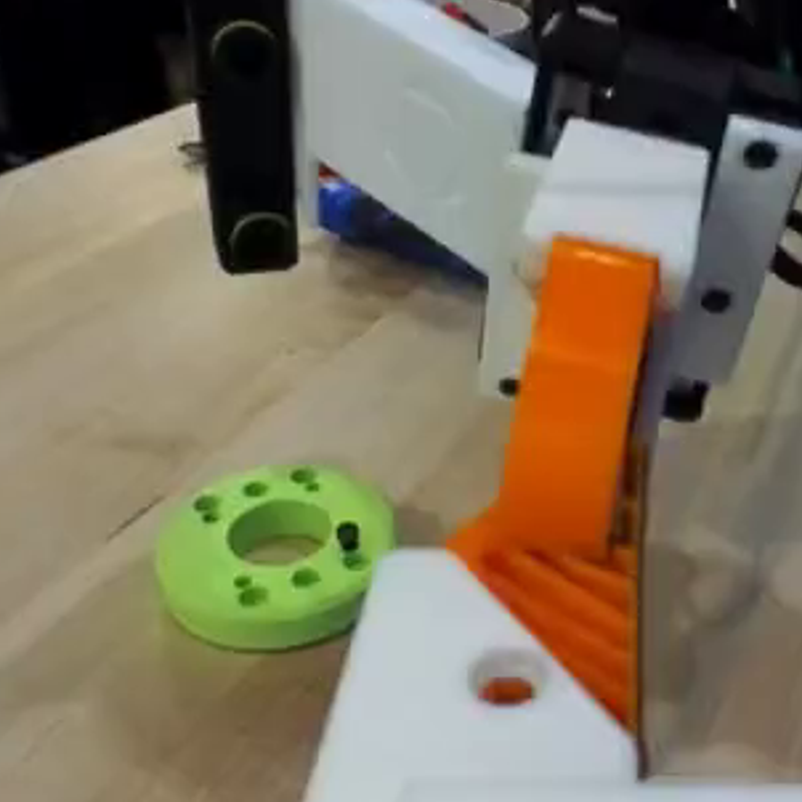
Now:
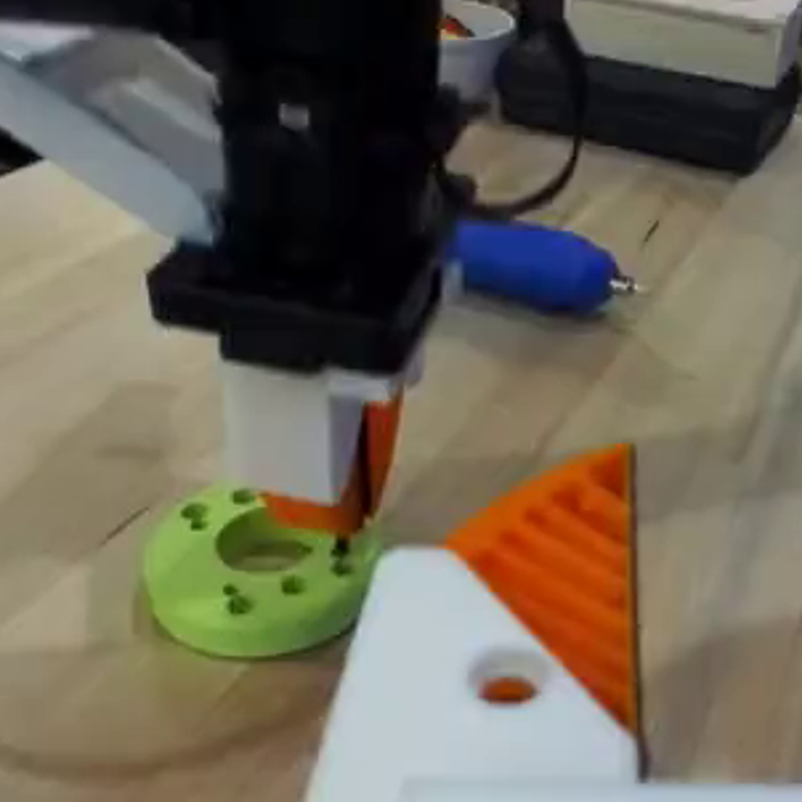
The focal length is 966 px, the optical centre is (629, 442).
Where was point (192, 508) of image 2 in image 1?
[204, 500]
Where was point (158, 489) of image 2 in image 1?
[169, 482]
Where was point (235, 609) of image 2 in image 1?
[246, 601]
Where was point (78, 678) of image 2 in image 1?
[90, 668]
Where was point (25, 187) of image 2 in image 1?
[36, 180]
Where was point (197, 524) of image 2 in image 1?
[209, 516]
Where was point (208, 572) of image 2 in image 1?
[219, 563]
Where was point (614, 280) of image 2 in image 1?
hidden
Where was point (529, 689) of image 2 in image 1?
on the gripper
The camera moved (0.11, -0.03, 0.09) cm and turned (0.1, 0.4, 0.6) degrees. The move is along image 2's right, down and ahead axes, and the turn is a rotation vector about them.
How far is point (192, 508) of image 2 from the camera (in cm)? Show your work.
Match in image 1: (204, 500)
Lens distortion: small
With the camera's turn undone = (204, 500) rotated by (-0.1, -0.4, -0.6) degrees = (197, 506)
Parallax in x = 197 − 192 = 5 px, too small to triangulate
Estimated depth ≈ 38.5 cm
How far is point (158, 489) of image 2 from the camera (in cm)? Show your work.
Match in image 1: (169, 482)
Lens distortion: small
With the camera's turn undone = (169, 482) rotated by (-0.1, -0.4, -0.6) degrees = (161, 489)
Parallax in x = 161 − 158 = 3 px, too small to triangulate
Estimated depth ≈ 41.9 cm
